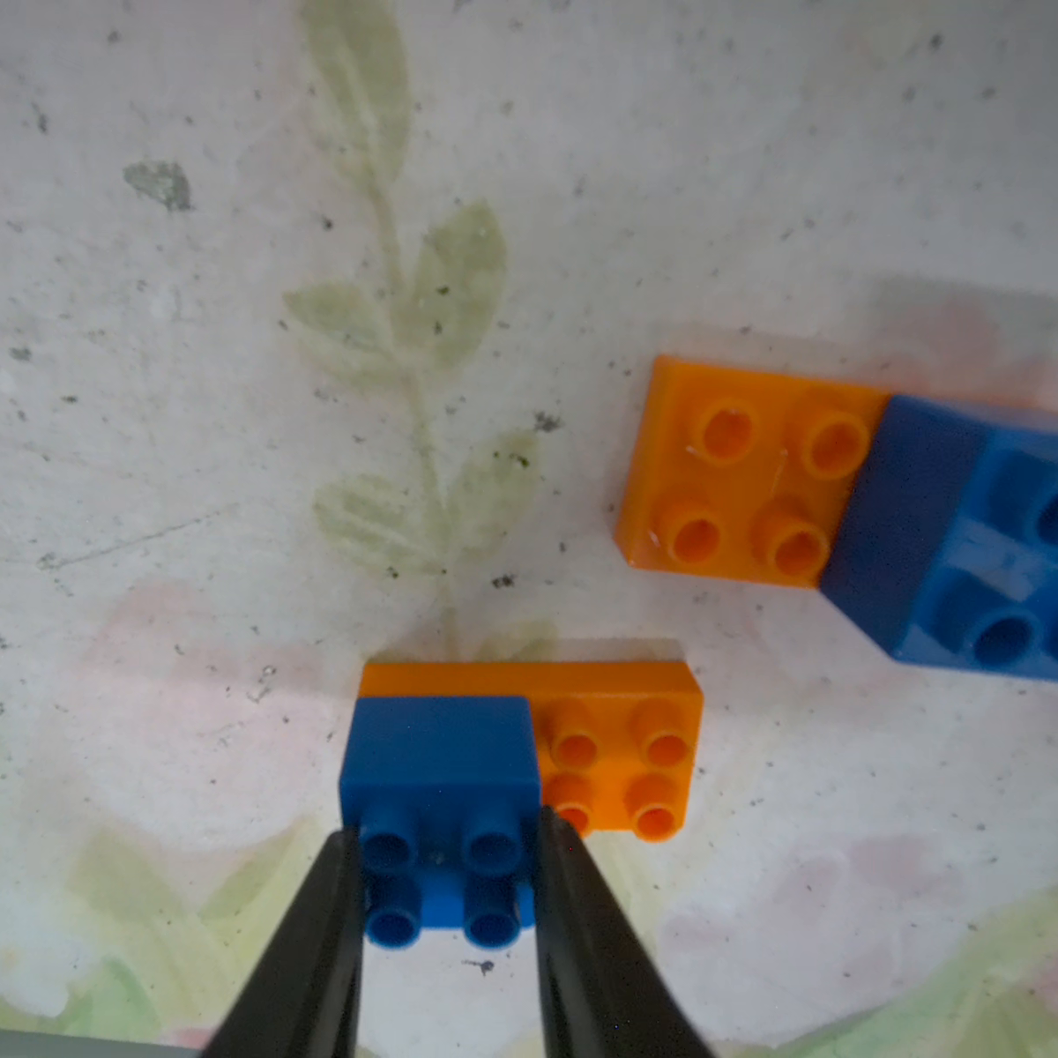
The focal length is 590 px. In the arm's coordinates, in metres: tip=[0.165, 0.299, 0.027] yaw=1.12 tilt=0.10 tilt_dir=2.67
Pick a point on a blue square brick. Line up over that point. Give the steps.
Blue square brick: at (442, 761)
Where the gripper would land: (445, 856)
Error right in the picture ≈ -0.001 m
Error up in the picture ≈ 0.015 m
Picture right, in the arm's axes = (cos(yaw), sin(yaw)) = (cos(1.12), sin(1.12)) = (0.436, 0.900)
Picture up, in the arm's axes = (-sin(yaw), cos(yaw)) = (-0.900, 0.436)
Move = error right × picture right + error up × picture up = -0.001 × (0.436, 0.900) + 0.015 × (-0.900, 0.436) = (-0.014, 0.006) m
Goal = tip + move = (0.165, 0.299) + (-0.014, 0.006) = (0.151, 0.305) m
Distance to move = √((-0.014)² + 0.006²) = 0.015 m
Already lined up (within 0.02 m)? 0.015 < 0.02, so yes
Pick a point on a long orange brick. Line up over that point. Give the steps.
Long orange brick: at (612, 751)
Where the gripper would land: (445, 856)
Error right in the picture ≈ 0.031 m
Error up in the picture ≈ 0.004 m
Picture right, in the arm's axes = (cos(yaw), sin(yaw)) = (cos(1.12), sin(1.12)) = (0.436, 0.900)
Picture up, in the arm's axes = (-sin(yaw), cos(yaw)) = (-0.900, 0.436)
Move = error right × picture right + error up × picture up = 0.031 × (0.436, 0.900) + 0.004 × (-0.900, 0.436) = (0.010, 0.030) m
Goal = tip + move = (0.165, 0.299) + (0.010, 0.030) = (0.175, 0.329) m
Distance to move = √(0.010² + 0.030²) = 0.032 m
Already lined up (within 0.02 m)? 0.032 ≥ 0.02, so no
